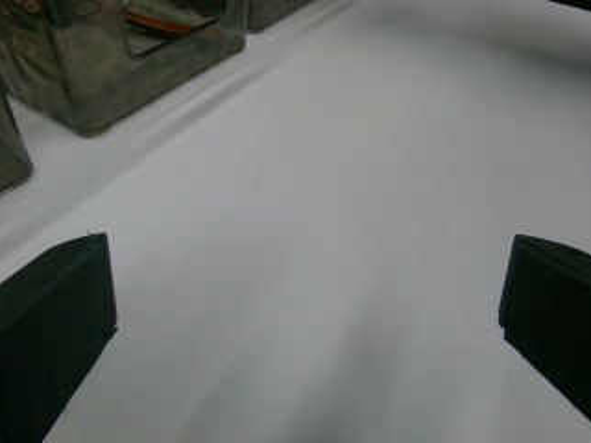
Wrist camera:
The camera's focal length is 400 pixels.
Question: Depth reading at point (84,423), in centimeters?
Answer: 12cm.

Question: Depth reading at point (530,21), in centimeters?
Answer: 42cm.

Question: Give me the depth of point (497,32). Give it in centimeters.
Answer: 39cm.

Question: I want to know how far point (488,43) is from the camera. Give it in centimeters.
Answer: 37cm.

